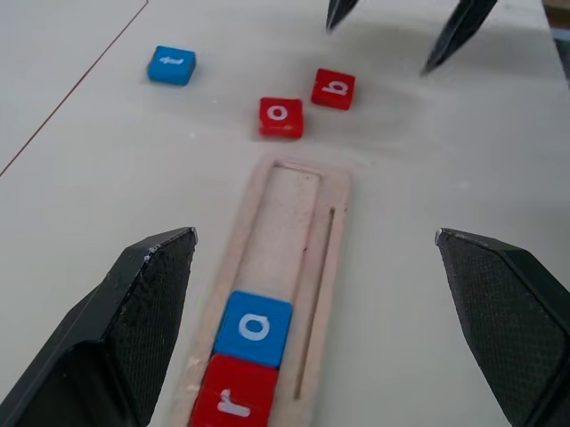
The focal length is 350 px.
the red block at (333, 89) - width ... 1 inch
estimated depth of the red block at (333, 89) ... 10 inches
